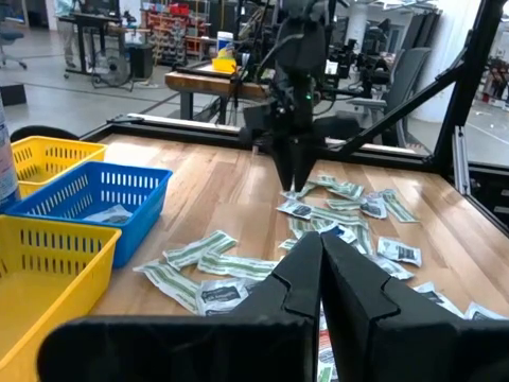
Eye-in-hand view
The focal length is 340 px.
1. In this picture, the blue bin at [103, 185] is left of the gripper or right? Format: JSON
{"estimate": "left"}
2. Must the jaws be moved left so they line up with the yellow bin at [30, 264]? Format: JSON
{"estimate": true}
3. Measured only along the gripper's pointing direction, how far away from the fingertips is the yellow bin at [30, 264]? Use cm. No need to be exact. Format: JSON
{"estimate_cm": 18}
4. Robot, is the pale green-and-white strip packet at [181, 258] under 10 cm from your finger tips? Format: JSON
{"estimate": false}
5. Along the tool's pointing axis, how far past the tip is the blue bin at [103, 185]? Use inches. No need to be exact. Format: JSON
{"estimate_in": 13}
